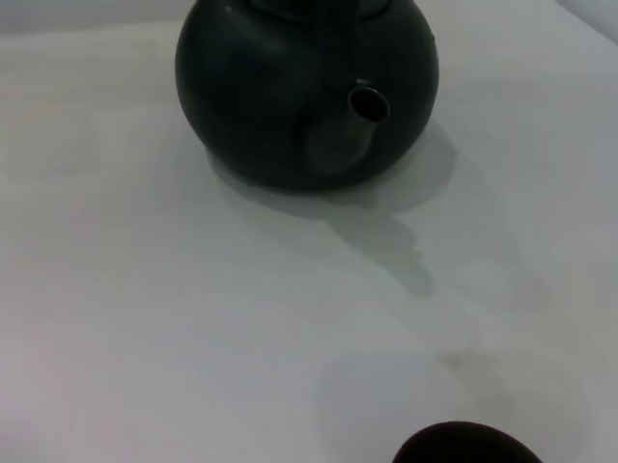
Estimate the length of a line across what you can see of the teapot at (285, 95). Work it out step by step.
Physical span: about 12.3 cm
Opposite edges: (179, 95), (435, 95)
Span in pixels = 435 - 179 = 256 px
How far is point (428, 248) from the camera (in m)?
0.28
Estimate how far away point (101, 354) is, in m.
0.23
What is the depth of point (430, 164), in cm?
32.6
